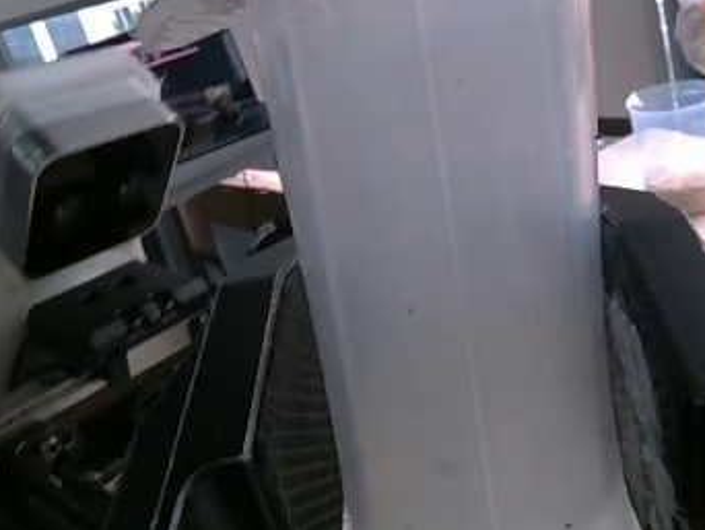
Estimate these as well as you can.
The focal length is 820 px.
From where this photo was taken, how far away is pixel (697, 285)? approximately 7.0 cm
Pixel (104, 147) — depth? approximately 17.5 cm
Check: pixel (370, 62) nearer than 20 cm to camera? yes
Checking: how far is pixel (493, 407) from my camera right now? approximately 8.5 cm
